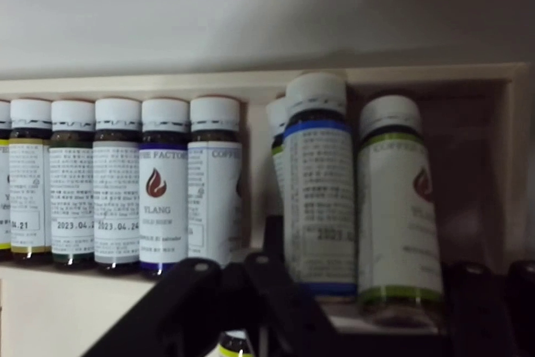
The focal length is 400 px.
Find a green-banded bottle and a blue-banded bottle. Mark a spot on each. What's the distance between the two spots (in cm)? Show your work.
Green-banded bottle: at (399, 218), depth ≈ 12.7 cm
Blue-banded bottle: at (319, 207), depth ≈ 13.3 cm
Offset across the image ≈ 2.5 cm
Depth offset = 13.3 - 12.7 = 0.6 cm
Distance = √(offset across the image² + depth offset²) = √(2.5² + 0.6²) = 2.6 cm
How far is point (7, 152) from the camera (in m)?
0.20
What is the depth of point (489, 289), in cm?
11.1
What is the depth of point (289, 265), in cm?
13.2
